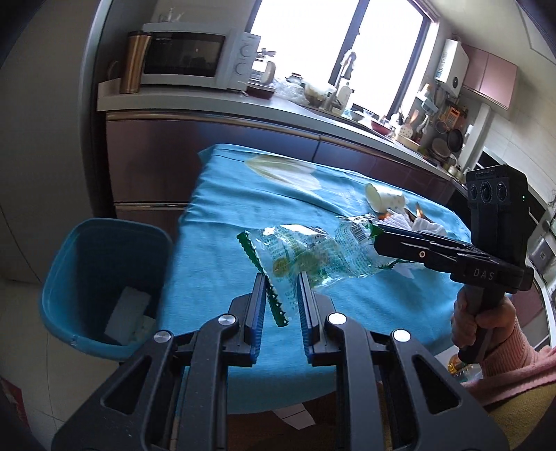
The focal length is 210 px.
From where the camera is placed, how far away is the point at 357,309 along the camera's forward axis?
21.5cm

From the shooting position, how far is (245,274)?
0.684 ft

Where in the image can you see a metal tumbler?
(133, 60)

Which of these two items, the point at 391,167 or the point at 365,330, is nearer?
the point at 365,330

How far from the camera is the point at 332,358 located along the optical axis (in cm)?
6.5

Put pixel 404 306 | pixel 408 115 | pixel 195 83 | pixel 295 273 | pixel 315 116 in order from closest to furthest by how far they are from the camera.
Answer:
pixel 295 273
pixel 404 306
pixel 195 83
pixel 315 116
pixel 408 115

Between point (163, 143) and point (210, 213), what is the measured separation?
442mm

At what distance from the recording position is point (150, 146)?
0.522m

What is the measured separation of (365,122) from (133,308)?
1554 millimetres

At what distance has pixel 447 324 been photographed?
22.5 cm

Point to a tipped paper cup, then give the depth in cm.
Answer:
[382, 199], 40.0 cm

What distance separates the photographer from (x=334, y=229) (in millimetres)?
323

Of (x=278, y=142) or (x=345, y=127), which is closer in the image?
(x=278, y=142)

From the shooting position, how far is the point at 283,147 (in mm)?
695

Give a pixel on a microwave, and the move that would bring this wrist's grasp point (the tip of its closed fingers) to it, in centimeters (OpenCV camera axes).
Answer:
[195,56], offset (-29.3, -61.5, 38.9)

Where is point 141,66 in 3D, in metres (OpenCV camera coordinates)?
(-0.407, -0.463, 0.390)

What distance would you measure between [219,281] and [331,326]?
0.142m

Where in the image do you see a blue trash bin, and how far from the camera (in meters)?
(101, 281), 0.279 meters

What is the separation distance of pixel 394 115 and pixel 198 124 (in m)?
1.682

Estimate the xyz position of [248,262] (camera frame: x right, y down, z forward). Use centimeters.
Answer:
(-3.4, 4.0, 22.3)

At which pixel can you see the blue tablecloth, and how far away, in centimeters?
(215, 222), 25.2 centimeters

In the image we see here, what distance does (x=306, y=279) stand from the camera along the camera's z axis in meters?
0.110
